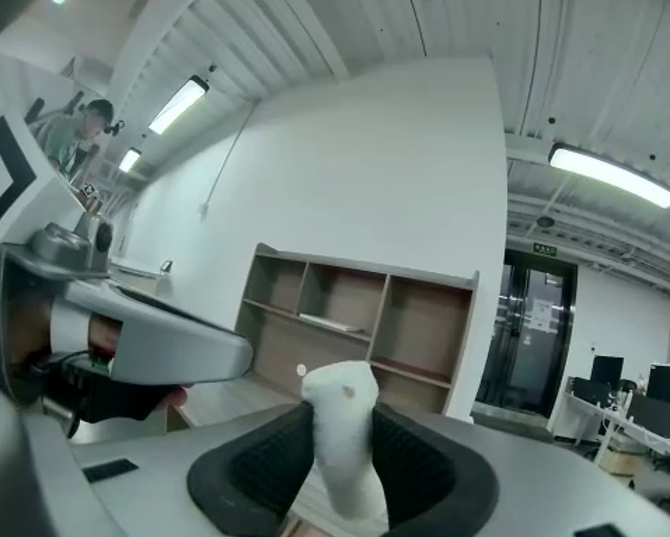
### I need to know which is nearer the camera, the surface at (281,321) or the surface at (524,310).
1: the surface at (281,321)
2: the surface at (524,310)
1

### Which of the surface at (203,476) or the surface at (318,330) is the shorter distance from the camera?
1: the surface at (203,476)
2: the surface at (318,330)
1

### the depth at the surface at (245,269)?
1: 24.7 in
2: 44.5 in
3: 80.3 in
4: 13.7 in
2

### does the camera sit more than 60 in from the surface at (296,376)
1: Yes
2: No
2

### Next, the distance between the surface at (203,476) and the surface at (524,310).
1: 155.2 in
2: 248.8 in
1

